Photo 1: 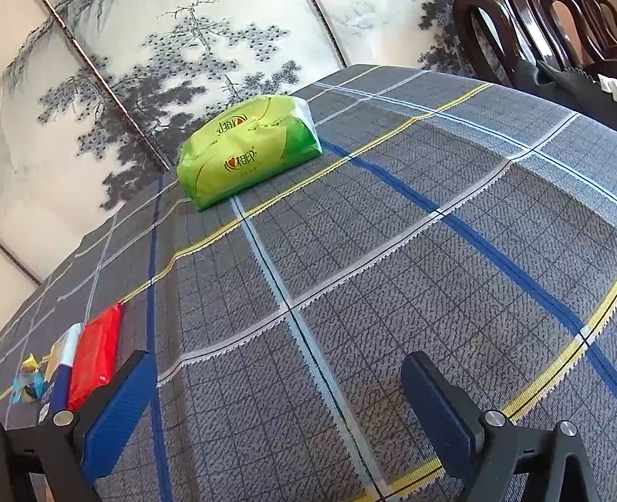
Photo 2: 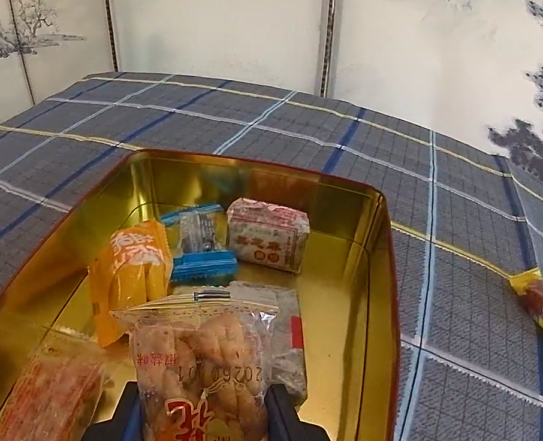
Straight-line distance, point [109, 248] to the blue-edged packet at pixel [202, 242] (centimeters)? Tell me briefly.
It's about 5.8 centimeters.
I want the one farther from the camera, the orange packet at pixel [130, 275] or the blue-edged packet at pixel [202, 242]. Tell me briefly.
the blue-edged packet
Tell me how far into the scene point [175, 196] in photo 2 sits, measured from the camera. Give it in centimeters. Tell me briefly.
About 27.1 centimeters from the camera.
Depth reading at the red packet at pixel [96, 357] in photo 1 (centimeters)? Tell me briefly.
Estimated at 18.3 centimeters.
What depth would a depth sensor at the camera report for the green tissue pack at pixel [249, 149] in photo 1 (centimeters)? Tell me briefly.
Looks like 25.6 centimeters.
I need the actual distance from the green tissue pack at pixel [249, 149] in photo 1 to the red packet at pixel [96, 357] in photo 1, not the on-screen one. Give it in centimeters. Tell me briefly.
I get 21.8 centimeters.
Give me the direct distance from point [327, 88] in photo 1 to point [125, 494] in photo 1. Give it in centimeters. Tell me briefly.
The distance is about 52.1 centimeters.
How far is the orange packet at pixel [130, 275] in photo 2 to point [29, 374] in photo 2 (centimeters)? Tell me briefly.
Best guess: 7.3 centimeters.
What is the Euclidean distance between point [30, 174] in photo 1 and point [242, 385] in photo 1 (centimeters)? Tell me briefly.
Straight line: 69.8 centimeters.
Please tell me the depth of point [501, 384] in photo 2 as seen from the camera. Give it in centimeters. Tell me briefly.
Point [501, 384] in photo 2 sits about 18.3 centimeters away.
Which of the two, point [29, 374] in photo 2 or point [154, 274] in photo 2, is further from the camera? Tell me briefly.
That's point [154, 274] in photo 2.
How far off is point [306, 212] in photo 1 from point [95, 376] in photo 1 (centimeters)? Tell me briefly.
Around 20.0 centimeters.
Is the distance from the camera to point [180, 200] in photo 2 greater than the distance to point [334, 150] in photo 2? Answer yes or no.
no
